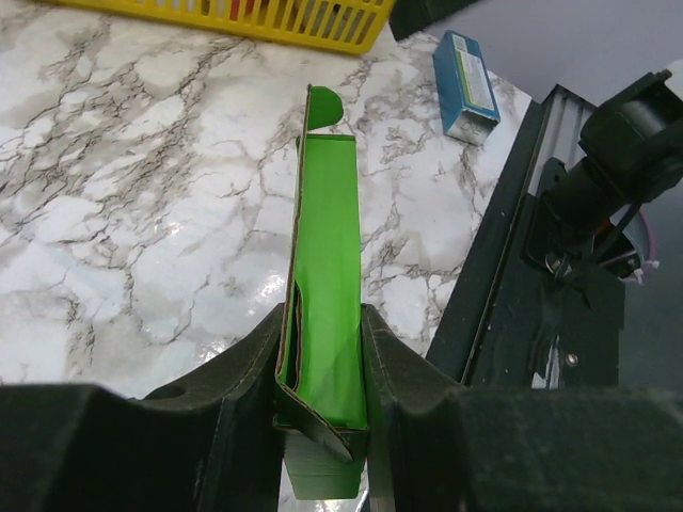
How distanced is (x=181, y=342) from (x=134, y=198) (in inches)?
4.65

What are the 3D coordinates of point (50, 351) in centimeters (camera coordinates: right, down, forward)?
(-16.2, 5.0, 22.8)

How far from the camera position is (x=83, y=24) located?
0.39 metres

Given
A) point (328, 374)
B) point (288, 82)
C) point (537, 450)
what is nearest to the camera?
point (537, 450)

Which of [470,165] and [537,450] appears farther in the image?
[470,165]

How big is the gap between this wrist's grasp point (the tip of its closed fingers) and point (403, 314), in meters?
0.18

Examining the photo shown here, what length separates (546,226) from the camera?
17.05 inches

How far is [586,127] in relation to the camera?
38.6cm

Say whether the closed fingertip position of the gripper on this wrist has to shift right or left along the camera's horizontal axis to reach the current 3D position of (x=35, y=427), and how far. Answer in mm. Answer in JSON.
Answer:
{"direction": "left", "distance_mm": 17}

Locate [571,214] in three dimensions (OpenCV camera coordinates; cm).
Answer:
(23.6, -4.8, 43.1)

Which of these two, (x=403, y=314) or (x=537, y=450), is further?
(x=403, y=314)

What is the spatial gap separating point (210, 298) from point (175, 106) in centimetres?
19.5

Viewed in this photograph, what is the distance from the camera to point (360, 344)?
0.383 ft

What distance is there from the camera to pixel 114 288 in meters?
0.26

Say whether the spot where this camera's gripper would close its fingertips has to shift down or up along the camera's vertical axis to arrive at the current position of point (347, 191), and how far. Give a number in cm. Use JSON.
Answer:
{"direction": "up", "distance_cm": 4.5}

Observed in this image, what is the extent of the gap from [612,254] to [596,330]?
4.76 inches

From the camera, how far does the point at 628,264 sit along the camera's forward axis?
44.6 centimetres

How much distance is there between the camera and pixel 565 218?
0.44 meters

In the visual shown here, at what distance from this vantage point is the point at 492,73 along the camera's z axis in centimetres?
67.1

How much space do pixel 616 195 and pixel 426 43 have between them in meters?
0.36

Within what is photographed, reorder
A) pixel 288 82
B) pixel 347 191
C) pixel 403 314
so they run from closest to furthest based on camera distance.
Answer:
1. pixel 347 191
2. pixel 403 314
3. pixel 288 82

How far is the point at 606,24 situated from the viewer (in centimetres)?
57.2

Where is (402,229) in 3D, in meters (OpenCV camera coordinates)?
(0.052, -0.028, 0.372)

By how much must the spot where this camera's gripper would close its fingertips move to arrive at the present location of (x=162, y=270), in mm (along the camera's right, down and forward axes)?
(-114, -13, 128)

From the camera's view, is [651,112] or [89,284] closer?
[89,284]

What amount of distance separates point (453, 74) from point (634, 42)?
0.960ft

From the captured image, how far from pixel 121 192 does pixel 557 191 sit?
415 millimetres
